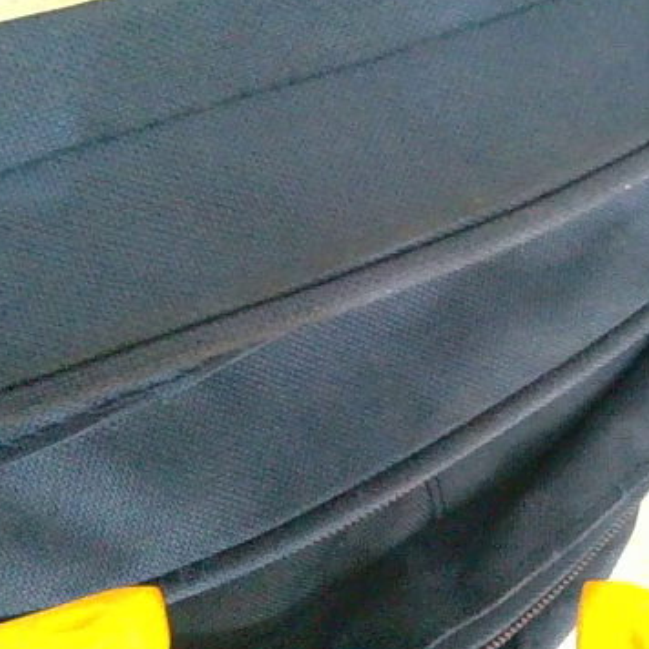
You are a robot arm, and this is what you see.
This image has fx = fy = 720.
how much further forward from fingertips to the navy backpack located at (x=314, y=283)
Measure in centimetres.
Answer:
3.2
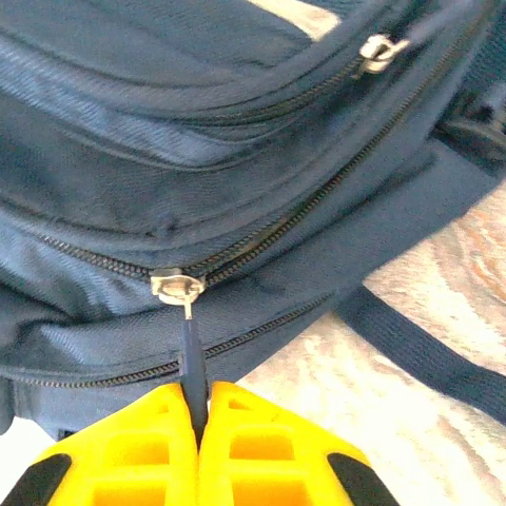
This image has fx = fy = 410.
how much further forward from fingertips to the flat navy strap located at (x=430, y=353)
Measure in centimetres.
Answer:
9.3
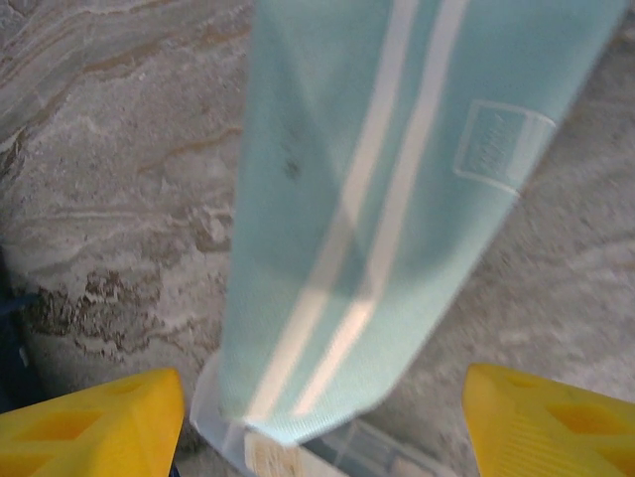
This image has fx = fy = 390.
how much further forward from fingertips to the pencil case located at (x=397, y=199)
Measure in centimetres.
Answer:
3.9
